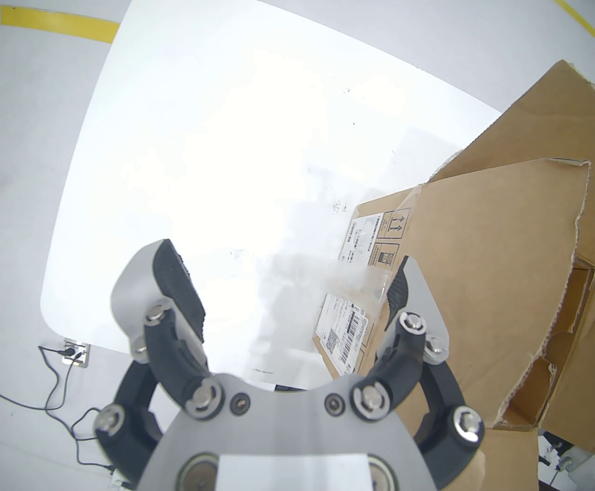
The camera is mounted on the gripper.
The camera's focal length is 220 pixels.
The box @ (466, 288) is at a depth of 13.4 cm.
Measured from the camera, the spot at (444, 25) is 100.0 cm away.
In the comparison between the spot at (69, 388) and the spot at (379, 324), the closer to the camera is the spot at (379, 324).
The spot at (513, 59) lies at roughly 107.8 cm from the camera.
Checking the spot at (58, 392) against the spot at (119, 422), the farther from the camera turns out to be the spot at (58, 392).
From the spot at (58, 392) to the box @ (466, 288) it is 142.0 cm.
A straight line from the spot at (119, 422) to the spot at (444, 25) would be 172.4 cm long.
